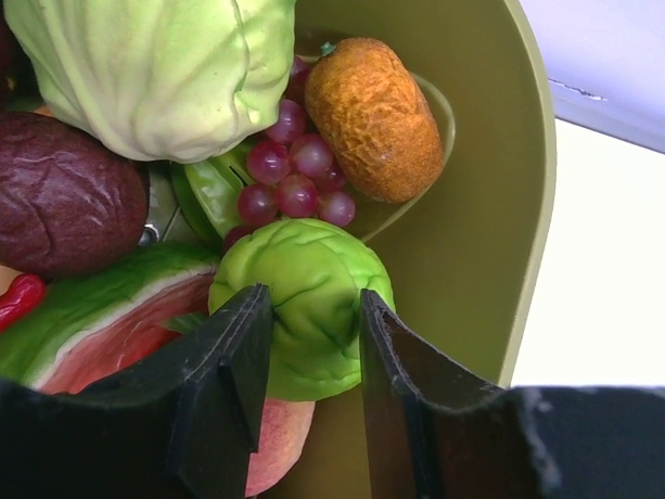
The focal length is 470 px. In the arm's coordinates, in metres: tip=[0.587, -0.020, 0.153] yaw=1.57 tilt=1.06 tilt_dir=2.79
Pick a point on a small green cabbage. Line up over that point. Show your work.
Small green cabbage: at (161, 53)
Spot straight below the gripper: (313, 296)
Error right in the picture ≈ -0.049 m
Error up in the picture ≈ 0.068 m
Picture right, in the arm's axes = (cos(yaw), sin(yaw)) = (cos(1.57), sin(1.57)) = (0.001, 1.000)
Picture up, in the arm's axes = (-sin(yaw), cos(yaw)) = (-1.000, 0.001)
Move = error right * picture right + error up * picture up = -0.049 * (0.001, 1.000) + 0.068 * (-1.000, 0.001) = (-0.068, -0.049) m
New position = tip + move = (0.587, -0.020) + (-0.068, -0.049) = (0.519, -0.069) m
Distance to move = sqrt((-0.068)^2 + (-0.049)^2) = 0.084 m
Lined up before moving (within 0.02 m)? 0.084 >= 0.02, so no
